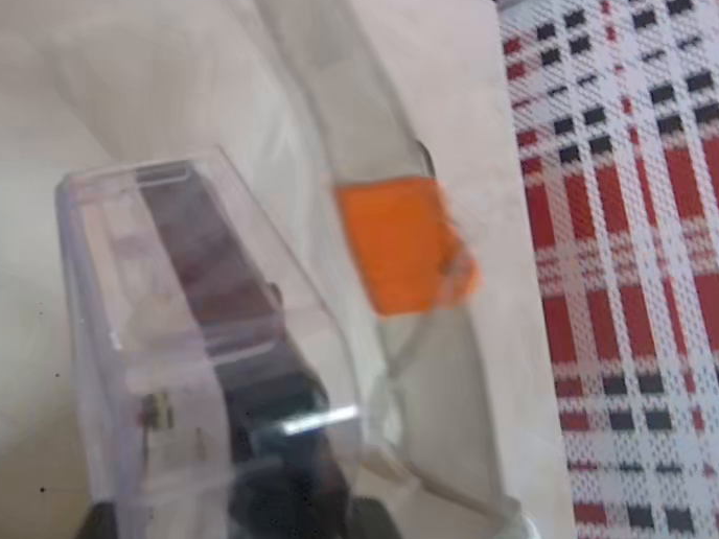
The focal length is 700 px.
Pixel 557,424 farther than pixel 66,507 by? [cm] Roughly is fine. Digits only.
39
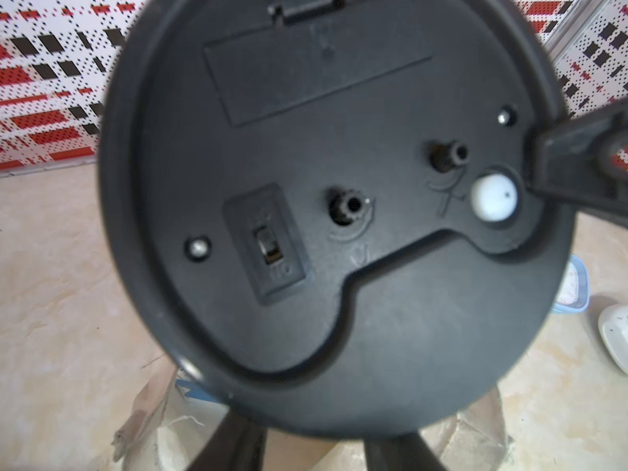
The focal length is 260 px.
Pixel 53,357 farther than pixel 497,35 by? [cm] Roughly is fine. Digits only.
28
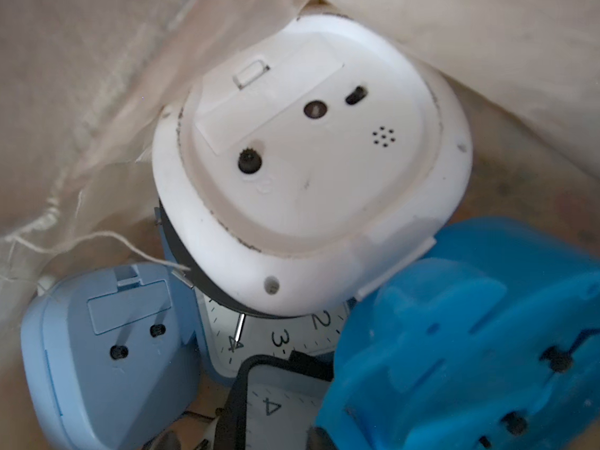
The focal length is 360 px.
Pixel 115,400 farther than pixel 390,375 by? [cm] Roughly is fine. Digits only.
5
